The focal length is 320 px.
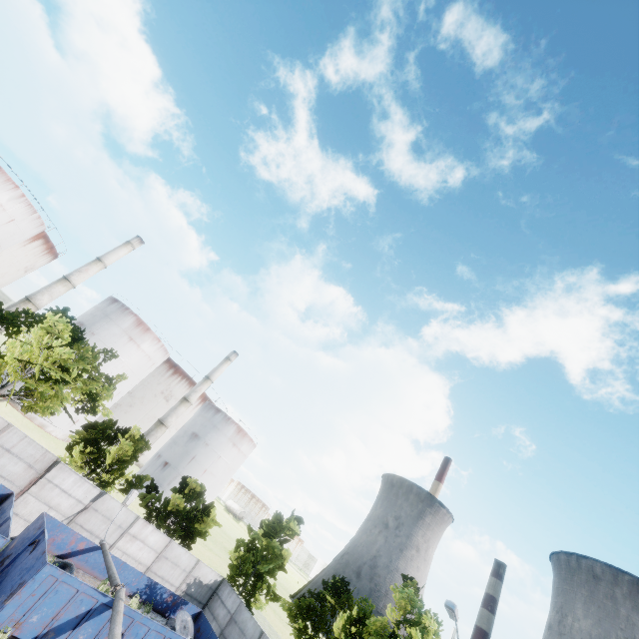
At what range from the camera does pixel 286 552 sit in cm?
2686

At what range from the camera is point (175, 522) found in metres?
23.9

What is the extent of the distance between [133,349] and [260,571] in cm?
3372

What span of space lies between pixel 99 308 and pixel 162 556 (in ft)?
125

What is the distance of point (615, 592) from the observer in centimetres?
6341

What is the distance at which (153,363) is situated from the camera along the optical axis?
49906 mm

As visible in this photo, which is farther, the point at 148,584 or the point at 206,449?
the point at 206,449

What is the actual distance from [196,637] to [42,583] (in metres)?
11.7

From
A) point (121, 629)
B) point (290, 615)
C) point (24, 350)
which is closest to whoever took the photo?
point (121, 629)

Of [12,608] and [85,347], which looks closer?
[12,608]

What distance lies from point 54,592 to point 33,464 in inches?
300

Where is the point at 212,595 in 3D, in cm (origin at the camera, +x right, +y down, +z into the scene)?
(-779, 2004, 2319)

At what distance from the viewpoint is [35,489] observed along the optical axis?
55.4 ft

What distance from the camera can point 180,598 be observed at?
19.1m

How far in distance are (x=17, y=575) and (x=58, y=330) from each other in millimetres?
13153

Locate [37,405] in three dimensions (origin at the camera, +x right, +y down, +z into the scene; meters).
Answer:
(-16.83, 5.15, 19.06)

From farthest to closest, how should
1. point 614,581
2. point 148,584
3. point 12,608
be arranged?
point 614,581 → point 148,584 → point 12,608

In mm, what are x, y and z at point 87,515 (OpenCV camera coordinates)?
(-13419, 11341, 18469)

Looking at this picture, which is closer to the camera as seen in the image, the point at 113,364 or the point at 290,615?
the point at 290,615

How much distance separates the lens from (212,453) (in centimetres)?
5412

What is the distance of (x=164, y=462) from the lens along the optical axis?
5241cm

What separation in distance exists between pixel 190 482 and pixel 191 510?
2.23 metres

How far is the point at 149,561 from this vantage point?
20.5 m
